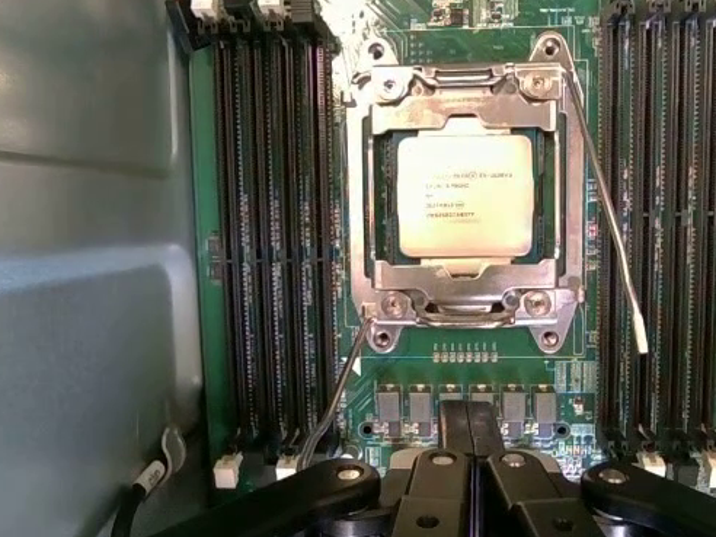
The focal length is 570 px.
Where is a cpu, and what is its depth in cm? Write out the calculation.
Location: (464, 197)
Endpoints: (396, 195), (533, 195)
Apparent span = 533 - 396 = 137 px
True span ≈ 4.3 cm
Depth = focal length · true span / apparent span = 570 · 4.3 / 137 = 17.9 cm
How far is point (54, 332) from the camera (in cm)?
12.8
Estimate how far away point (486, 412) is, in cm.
14.7
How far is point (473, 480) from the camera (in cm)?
11.6
